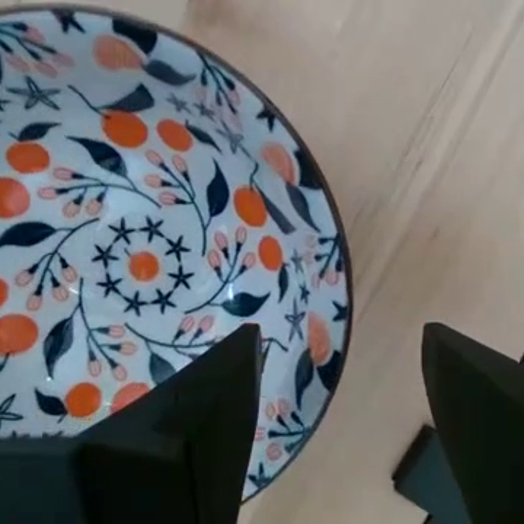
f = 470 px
Pointing the TCP at the patterned bowl at (86,219) means moving it in the image up.
The approach depth from the fingertips to the patterned bowl at (86,219) is about 41mm.
The TCP must translate sideways to align with the patterned bowl at (86,219), by 75mm to the left.
